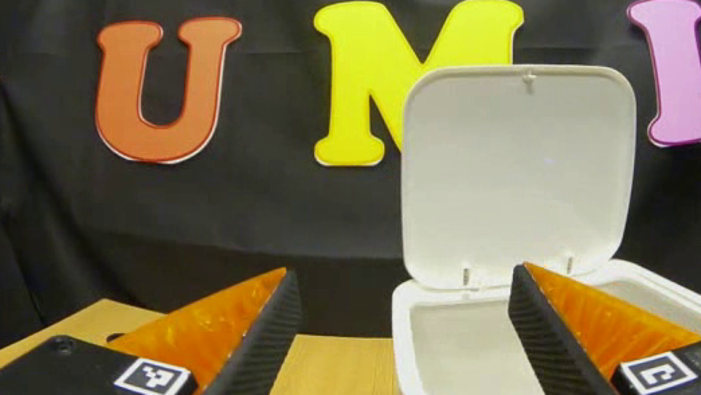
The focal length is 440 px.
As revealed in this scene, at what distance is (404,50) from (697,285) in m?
0.731

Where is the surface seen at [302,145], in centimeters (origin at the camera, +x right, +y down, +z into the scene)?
(-7.4, -8.8, 65.7)

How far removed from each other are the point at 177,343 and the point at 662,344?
0.411ft

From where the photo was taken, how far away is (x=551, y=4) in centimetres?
57.6

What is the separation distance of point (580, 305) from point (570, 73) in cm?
21.7

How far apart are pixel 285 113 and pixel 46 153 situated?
487 mm

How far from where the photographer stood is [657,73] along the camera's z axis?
53.4cm

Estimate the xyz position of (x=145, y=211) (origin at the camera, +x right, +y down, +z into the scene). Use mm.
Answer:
(-351, 46, 686)

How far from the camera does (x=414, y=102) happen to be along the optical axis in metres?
0.282

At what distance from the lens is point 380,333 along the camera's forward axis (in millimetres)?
666

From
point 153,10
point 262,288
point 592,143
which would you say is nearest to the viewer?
point 262,288

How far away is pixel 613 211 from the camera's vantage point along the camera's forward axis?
0.296 meters

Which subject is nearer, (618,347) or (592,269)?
(618,347)

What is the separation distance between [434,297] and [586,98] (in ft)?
0.662

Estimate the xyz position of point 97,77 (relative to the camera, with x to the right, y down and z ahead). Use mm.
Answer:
(-483, -216, 677)

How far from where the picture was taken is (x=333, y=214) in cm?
65.6

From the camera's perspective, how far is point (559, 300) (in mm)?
123

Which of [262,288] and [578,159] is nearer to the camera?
[262,288]

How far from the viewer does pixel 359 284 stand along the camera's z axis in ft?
2.161

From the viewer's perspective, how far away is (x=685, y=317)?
209 mm

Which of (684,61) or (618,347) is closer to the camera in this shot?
(618,347)

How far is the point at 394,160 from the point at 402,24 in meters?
0.245

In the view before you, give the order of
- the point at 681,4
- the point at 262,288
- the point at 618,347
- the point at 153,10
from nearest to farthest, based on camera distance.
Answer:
the point at 618,347
the point at 262,288
the point at 681,4
the point at 153,10
